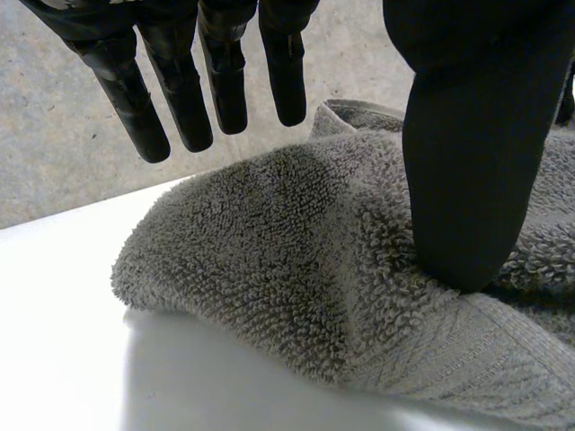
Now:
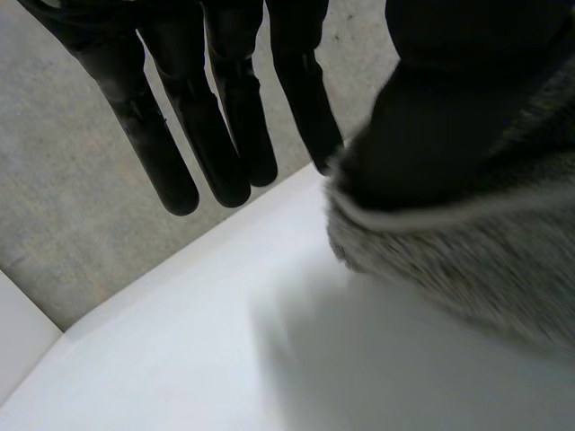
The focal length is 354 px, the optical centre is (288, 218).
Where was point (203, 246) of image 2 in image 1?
[67, 220]
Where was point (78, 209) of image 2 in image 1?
out of view
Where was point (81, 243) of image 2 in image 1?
out of view
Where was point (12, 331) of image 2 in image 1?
out of view
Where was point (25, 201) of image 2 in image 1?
out of view
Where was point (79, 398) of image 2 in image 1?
out of view
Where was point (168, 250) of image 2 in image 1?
[27, 214]
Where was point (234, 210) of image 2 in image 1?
[118, 193]
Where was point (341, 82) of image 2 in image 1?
[263, 103]
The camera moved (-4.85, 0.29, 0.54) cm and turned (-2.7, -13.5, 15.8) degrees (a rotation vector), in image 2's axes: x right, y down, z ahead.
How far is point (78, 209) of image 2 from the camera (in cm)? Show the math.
In image 1: out of view, so can't triangulate
Depth by eye ~ 57.4 cm
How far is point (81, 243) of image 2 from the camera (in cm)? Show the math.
In image 1: out of view, so can't triangulate
Depth by eye ~ 58.6 cm
